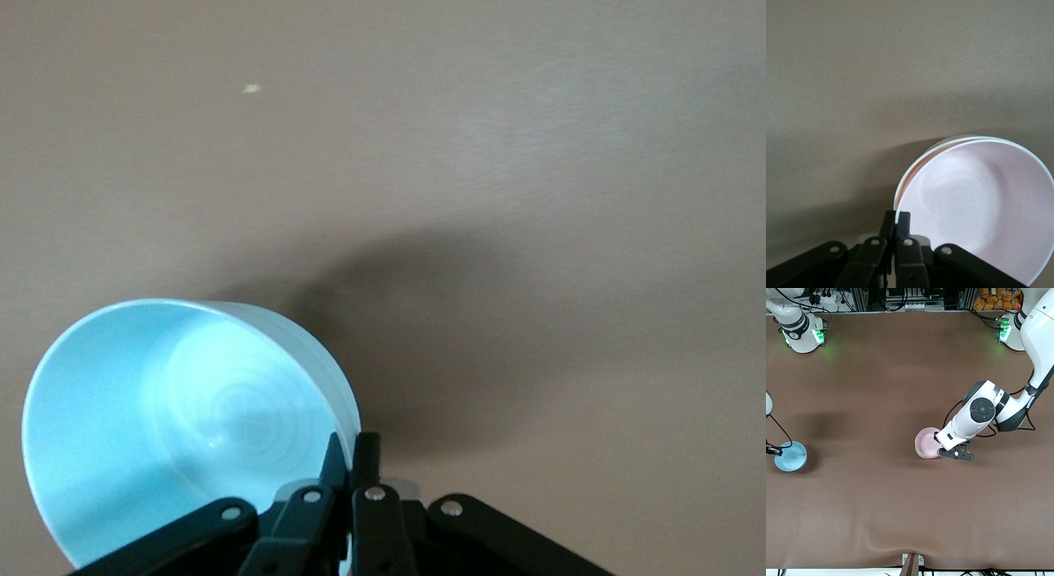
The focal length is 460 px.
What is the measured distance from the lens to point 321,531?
0.340ft

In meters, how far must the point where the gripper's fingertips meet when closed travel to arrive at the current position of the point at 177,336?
0.093

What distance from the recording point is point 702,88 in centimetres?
19.5

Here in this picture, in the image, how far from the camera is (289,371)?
0.198 meters

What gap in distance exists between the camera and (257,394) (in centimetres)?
20.2

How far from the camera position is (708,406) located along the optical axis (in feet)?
0.724

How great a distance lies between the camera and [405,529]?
9.9cm

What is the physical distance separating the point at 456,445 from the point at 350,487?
12.2 cm

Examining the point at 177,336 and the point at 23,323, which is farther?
the point at 23,323

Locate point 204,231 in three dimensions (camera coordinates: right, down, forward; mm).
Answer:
(-91, -29, 231)

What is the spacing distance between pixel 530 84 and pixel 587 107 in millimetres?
27

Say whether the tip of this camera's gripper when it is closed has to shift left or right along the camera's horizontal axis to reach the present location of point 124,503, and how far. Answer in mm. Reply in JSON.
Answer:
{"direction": "left", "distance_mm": 91}

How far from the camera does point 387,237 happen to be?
22.1 centimetres

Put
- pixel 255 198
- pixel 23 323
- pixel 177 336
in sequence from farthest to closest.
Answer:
pixel 23 323
pixel 255 198
pixel 177 336

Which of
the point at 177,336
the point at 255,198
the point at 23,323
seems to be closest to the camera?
the point at 177,336

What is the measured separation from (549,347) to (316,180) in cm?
13.7

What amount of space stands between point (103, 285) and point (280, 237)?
0.334ft

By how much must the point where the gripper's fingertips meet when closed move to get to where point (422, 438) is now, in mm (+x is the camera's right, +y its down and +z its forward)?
(30, 17, 75)

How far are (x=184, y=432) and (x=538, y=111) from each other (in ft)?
0.698

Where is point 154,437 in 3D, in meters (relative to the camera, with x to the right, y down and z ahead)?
(-0.100, 0.064, 0.200)

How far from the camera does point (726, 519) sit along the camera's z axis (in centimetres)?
23.0

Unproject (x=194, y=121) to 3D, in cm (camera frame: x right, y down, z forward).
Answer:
(-9.2, -8.1, 22.1)

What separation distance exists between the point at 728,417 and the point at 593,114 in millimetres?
158

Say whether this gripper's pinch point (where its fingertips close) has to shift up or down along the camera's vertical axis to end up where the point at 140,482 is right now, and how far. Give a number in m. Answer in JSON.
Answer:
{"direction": "down", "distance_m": 0.019}

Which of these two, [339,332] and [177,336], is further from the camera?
[339,332]

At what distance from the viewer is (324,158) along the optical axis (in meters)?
0.218

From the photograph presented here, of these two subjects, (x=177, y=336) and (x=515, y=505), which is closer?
(x=177, y=336)
